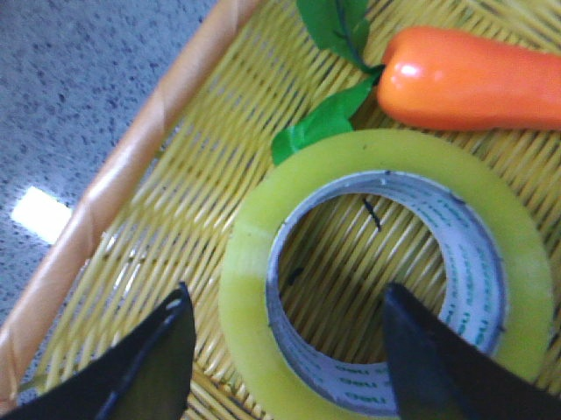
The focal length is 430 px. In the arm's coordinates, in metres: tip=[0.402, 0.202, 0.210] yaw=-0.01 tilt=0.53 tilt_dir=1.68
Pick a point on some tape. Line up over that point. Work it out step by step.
Tape: at (497, 305)
Where the gripper would land: (296, 300)
Error right in the picture ~ 0.070 m
Error up in the picture ~ 0.000 m
Picture right, in the arm's axes = (cos(yaw), sin(yaw)) = (cos(-0.01), sin(-0.01)) = (1.000, -0.010)
Picture up, in the arm's axes = (-sin(yaw), cos(yaw)) = (0.010, 1.000)
Move = error right * picture right + error up * picture up = 0.070 * (1.000, -0.010) + 0.000 * (0.010, 1.000) = (0.070, -0.001) m
New position = tip + move = (0.402, 0.202) + (0.070, -0.001) = (0.472, 0.201) m
Length of the move = sqrt(0.070**2 + (-0.001)**2) = 0.070 m
Lined up before moving (within 0.02 m)? 0.070 >= 0.02, so no
